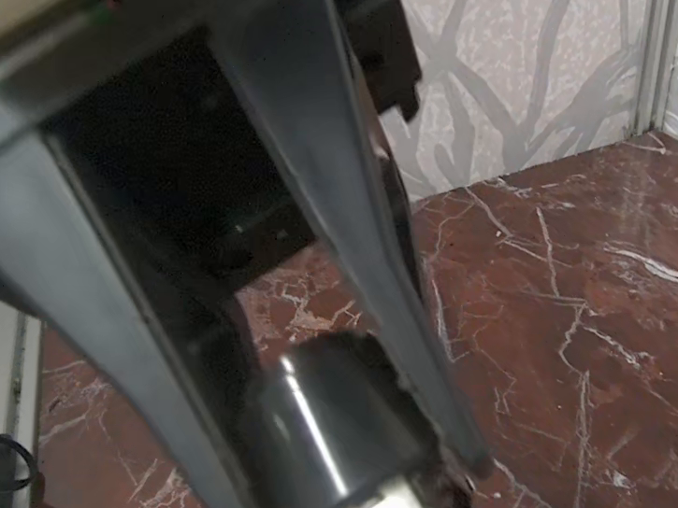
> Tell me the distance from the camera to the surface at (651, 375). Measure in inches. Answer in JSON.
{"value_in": 17.4}
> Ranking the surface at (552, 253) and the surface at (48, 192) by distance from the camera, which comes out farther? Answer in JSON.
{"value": "surface at (552, 253)"}
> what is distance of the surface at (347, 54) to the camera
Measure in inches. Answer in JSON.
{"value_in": 4.1}
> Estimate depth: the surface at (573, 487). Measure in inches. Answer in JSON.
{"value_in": 15.0}
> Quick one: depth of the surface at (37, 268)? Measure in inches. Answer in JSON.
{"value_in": 4.1}
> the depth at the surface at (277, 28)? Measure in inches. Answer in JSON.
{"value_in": 4.2}
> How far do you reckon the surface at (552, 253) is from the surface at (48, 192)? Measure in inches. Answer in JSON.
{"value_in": 20.8}
